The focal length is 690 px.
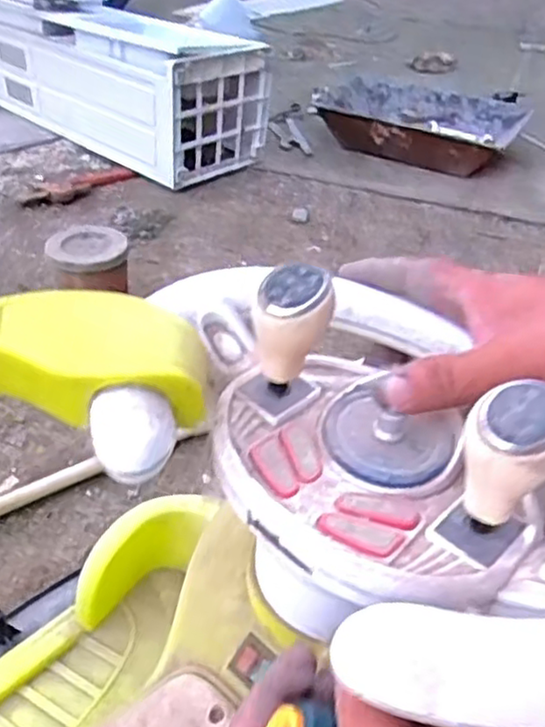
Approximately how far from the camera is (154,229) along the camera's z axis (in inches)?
53.76

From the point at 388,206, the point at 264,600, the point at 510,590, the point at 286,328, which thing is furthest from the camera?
the point at 388,206

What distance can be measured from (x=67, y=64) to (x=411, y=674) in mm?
1590

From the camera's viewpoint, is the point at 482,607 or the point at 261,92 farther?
the point at 261,92

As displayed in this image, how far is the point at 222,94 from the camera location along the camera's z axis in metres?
1.493

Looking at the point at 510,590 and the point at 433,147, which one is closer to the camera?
the point at 510,590

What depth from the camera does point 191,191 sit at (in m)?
1.512

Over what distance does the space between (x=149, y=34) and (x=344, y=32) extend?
138.3 cm

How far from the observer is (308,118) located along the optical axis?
6.017 ft

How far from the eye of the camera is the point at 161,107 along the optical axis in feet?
4.635

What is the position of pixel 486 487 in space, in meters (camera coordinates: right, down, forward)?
(0.078, 0.045, 0.255)

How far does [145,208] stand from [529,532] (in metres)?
1.249

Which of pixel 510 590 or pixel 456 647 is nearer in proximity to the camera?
pixel 456 647

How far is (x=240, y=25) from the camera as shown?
217.0cm

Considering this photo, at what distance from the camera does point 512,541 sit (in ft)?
0.917

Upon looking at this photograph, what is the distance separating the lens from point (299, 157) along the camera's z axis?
171.2 centimetres

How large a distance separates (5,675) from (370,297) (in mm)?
428

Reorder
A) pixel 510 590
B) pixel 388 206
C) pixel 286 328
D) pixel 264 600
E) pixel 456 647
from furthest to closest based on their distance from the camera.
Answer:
pixel 388 206 → pixel 264 600 → pixel 286 328 → pixel 510 590 → pixel 456 647

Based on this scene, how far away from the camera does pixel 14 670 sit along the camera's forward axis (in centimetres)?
54.5

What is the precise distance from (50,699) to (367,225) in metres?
1.188

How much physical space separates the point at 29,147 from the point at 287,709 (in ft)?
5.260

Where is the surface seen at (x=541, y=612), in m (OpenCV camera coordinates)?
(0.099, 0.092, 0.256)

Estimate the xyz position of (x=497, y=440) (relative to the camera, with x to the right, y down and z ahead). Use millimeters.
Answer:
(78, 27, 242)
